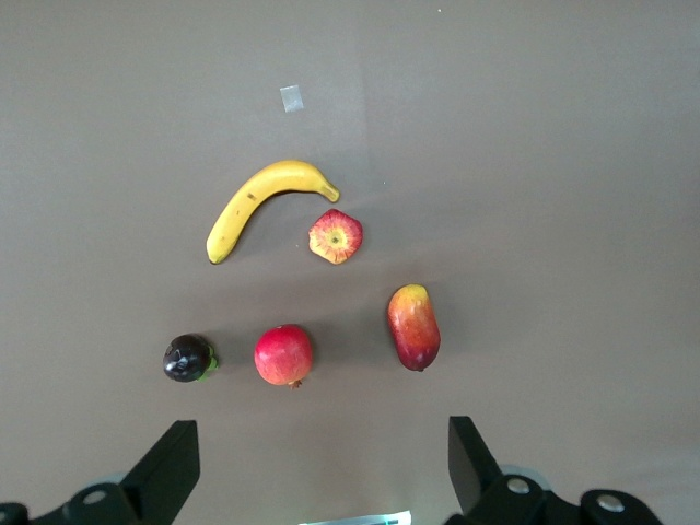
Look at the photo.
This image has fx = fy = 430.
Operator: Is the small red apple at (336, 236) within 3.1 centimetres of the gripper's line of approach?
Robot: No
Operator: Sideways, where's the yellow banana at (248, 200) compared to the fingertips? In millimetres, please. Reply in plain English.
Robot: The lateral shift required before the jaws line up with the yellow banana at (248, 200) is 121 millimetres left.
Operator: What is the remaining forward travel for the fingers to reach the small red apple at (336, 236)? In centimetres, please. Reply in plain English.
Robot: The along-axis distance from the fingertips to the small red apple at (336, 236) works out to 36.4 centimetres.
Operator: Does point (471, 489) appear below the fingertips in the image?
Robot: Yes.
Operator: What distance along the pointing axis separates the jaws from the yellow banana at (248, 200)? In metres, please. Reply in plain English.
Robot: The yellow banana at (248, 200) lies ahead of the gripper tips, along the gripper axis, by 0.375 metres.
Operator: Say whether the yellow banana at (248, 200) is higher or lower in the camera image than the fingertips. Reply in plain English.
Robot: The yellow banana at (248, 200) is higher in the camera image.
